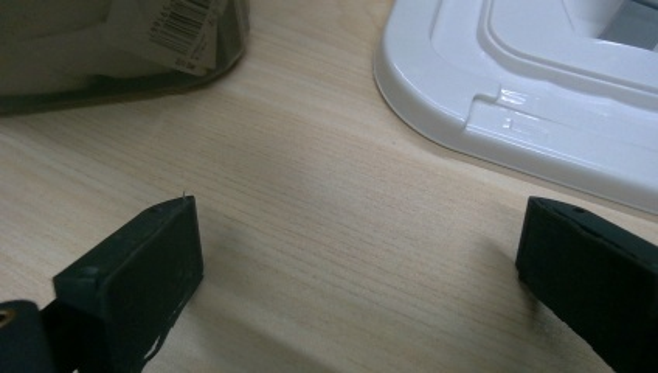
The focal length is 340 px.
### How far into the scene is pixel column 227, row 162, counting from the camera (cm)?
Roughly 11.4 cm

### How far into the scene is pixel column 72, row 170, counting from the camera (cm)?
Roughly 11.3 cm

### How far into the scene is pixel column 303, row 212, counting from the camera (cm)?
Roughly 10.6 cm

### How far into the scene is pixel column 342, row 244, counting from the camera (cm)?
Roughly 10.1 cm

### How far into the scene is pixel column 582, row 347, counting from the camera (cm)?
Roughly 8.7 cm

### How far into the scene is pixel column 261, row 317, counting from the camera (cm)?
Roughly 9.2 cm

